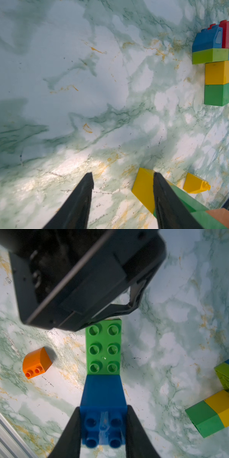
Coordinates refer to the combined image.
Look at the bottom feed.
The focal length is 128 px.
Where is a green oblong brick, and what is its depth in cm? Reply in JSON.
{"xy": [104, 345], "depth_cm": 11.1}
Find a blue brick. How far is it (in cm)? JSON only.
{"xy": [103, 393], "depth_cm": 9.4}
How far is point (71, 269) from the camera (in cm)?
4.5
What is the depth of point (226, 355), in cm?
21.6
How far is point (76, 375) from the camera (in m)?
0.225
